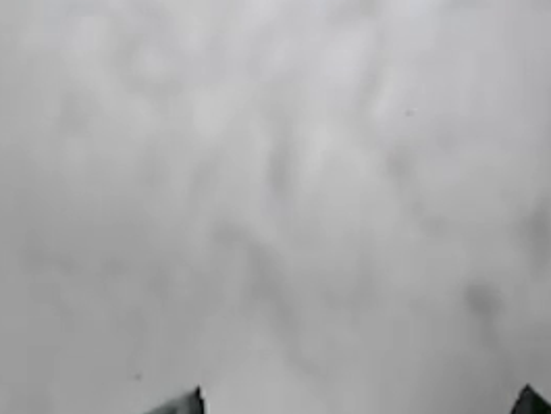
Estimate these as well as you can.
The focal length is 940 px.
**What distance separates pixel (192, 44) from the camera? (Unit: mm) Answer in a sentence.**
The z-distance from the camera to pixel (192, 44) is 147 mm.

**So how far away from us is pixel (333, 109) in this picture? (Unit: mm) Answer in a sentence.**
Pixel (333, 109) appears at a camera distance of 146 mm.

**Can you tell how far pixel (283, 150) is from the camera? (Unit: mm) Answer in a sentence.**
Looking through the camera, pixel (283, 150) is about 146 mm away.

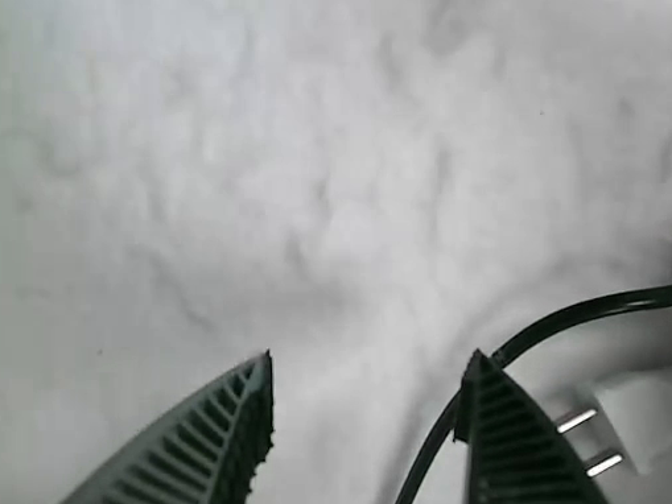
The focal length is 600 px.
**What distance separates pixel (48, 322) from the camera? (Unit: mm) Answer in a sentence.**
The z-distance from the camera to pixel (48, 322) is 145 mm.

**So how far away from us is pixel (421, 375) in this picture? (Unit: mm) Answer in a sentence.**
Pixel (421, 375) appears at a camera distance of 144 mm.

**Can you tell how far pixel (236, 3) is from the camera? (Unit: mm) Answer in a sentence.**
Looking through the camera, pixel (236, 3) is about 142 mm away.

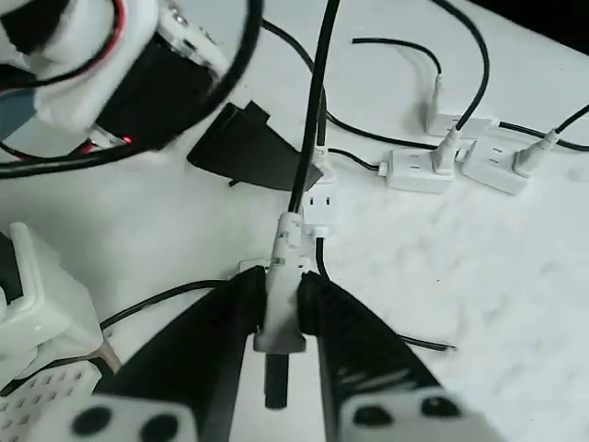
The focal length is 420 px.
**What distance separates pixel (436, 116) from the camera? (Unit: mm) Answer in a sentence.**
The z-distance from the camera to pixel (436, 116) is 340 mm.

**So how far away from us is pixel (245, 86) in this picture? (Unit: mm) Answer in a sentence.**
Pixel (245, 86) appears at a camera distance of 387 mm.

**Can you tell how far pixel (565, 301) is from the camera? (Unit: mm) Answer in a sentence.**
Looking through the camera, pixel (565, 301) is about 267 mm away.

